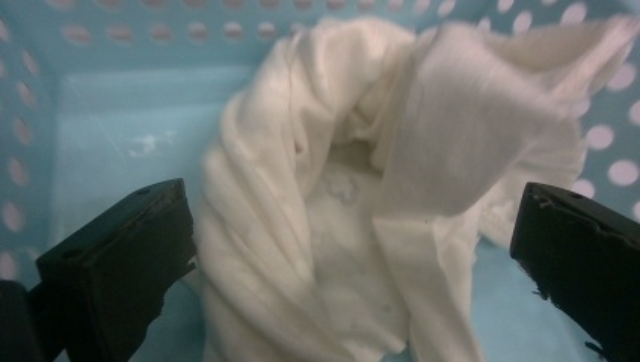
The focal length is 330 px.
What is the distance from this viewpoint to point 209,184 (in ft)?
0.330

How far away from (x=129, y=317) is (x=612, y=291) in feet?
0.305

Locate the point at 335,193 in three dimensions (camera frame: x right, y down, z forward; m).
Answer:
(0.007, 0.005, 0.140)

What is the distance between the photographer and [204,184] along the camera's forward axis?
0.335 feet

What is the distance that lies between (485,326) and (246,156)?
11.8 cm

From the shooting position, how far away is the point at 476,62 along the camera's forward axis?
0.258 feet

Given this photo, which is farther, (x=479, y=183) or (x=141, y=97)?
(x=141, y=97)

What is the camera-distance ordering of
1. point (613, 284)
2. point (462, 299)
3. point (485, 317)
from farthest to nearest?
1. point (485, 317)
2. point (462, 299)
3. point (613, 284)

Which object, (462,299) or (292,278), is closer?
(292,278)

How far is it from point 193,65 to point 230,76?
0.017 meters

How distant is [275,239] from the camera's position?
0.096m

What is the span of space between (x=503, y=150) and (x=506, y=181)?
2.85 inches

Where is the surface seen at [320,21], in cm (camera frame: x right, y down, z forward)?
(0.0, -7.4, 15.2)

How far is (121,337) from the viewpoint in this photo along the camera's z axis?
61mm

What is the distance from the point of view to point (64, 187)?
0.404ft

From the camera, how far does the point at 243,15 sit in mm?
141

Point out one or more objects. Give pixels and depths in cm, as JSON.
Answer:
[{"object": "cloth", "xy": [355, 204], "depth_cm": 14.0}]

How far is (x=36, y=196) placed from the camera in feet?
0.370
